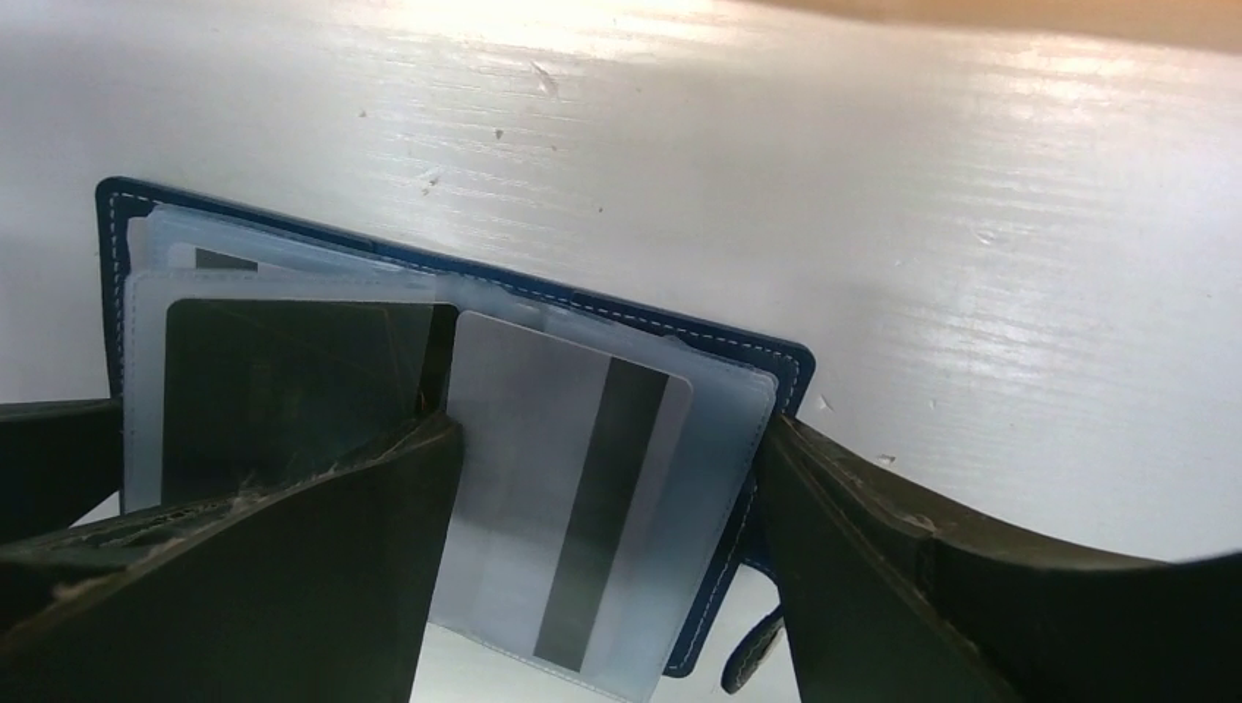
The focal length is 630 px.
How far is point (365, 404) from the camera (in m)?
0.139
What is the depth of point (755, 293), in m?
0.145
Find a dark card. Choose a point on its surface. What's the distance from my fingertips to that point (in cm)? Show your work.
Where the fingertips would meet: pixel (605, 426), depth ≈ 14.9 cm
Dark card: pixel (295, 374), depth ≈ 13.6 cm
Forward = object depth − fingertip depth = 13.6 − 14.9 = -1.3 cm
Right of the fingertips ≈ -6.7 cm
Down from the fingertips ≈ -1.3 cm
Straight-line distance = √(forward² + right² + down²) = √((-1.3)² + (-6.7)² + (-1.3)²) = 6.9 cm
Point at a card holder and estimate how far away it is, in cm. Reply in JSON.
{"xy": [126, 198], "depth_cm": 13.8}
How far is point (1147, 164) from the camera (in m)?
0.133
